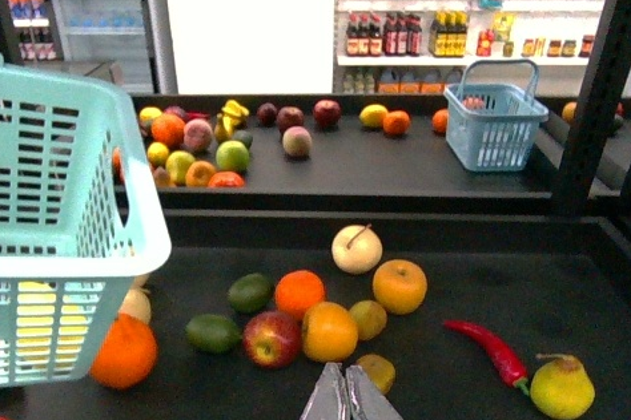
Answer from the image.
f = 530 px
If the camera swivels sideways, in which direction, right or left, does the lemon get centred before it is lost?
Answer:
right
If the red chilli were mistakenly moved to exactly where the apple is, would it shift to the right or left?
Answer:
left
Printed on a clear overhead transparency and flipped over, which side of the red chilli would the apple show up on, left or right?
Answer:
right
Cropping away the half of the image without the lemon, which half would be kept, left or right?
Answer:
right
